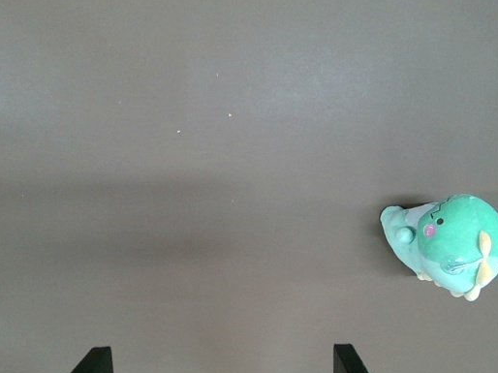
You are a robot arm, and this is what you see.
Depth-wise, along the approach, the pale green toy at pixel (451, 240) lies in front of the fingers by 28.1 centimetres.
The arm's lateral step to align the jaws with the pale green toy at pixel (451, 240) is 25.7 centimetres right.
